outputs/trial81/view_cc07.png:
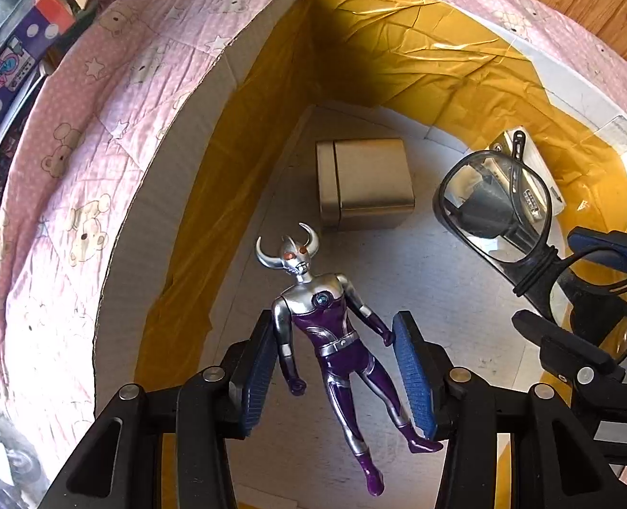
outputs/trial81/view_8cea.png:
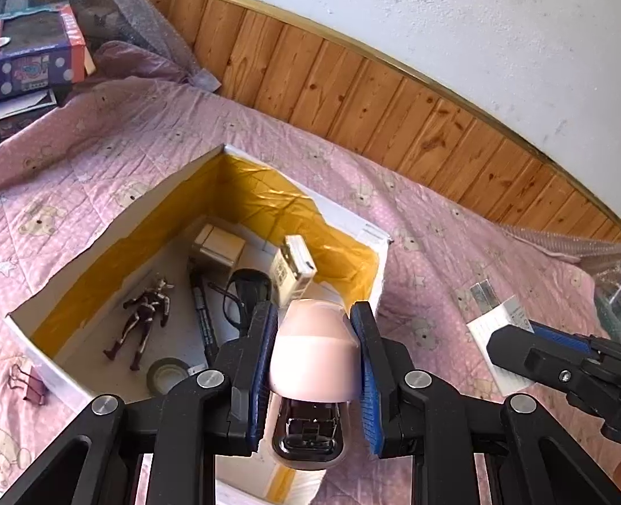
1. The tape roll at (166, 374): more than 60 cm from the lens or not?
No.
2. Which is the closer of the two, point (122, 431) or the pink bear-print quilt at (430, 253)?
point (122, 431)
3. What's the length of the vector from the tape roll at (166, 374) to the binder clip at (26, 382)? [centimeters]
14.2
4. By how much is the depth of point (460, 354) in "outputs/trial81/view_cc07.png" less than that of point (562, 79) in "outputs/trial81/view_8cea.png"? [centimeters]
39.5
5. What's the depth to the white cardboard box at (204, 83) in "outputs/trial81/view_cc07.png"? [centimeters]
8.6
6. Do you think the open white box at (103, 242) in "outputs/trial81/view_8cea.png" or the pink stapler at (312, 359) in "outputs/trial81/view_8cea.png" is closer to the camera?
pink stapler
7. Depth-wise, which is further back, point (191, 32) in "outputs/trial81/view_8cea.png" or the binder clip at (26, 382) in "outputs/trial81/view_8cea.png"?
point (191, 32) in "outputs/trial81/view_8cea.png"
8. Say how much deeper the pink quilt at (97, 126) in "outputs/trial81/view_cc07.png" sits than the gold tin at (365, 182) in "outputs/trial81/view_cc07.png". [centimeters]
7.2
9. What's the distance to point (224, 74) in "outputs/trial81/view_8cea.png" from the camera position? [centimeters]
70.9
